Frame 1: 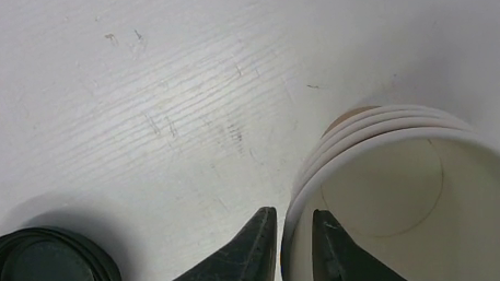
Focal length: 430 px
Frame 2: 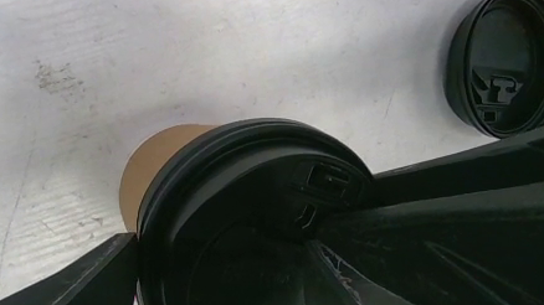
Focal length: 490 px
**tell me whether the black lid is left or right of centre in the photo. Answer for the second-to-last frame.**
Left

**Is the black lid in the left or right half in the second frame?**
Right

